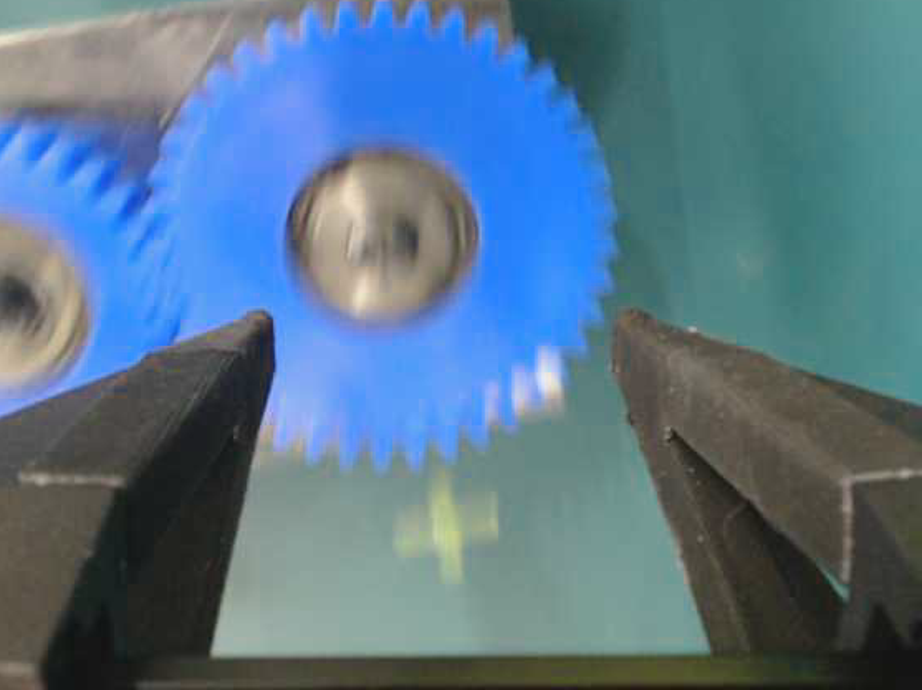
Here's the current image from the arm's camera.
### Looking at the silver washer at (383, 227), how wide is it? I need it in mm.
30 millimeters

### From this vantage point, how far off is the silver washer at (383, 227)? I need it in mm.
181 millimeters

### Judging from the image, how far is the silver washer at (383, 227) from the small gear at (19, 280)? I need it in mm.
64 millimeters

